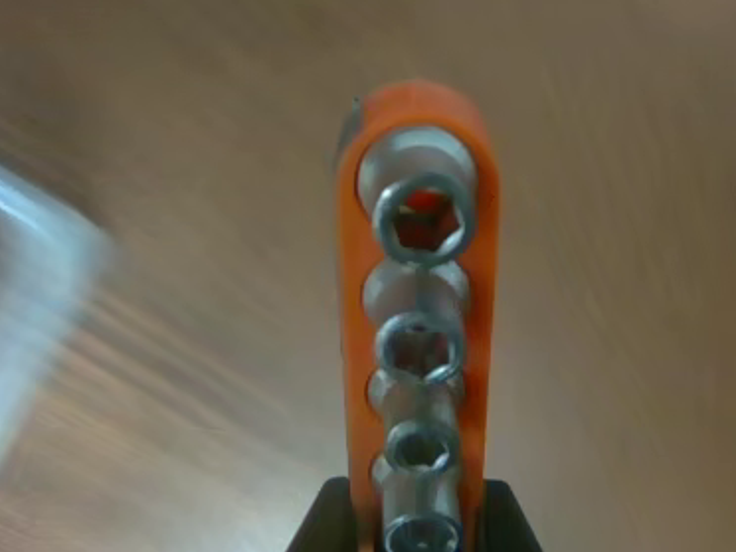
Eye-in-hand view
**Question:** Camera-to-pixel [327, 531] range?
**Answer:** 2.9 inches.

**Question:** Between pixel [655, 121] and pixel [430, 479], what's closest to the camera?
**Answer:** Pixel [430, 479].

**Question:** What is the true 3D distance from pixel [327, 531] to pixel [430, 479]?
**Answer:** 0.5 inches.

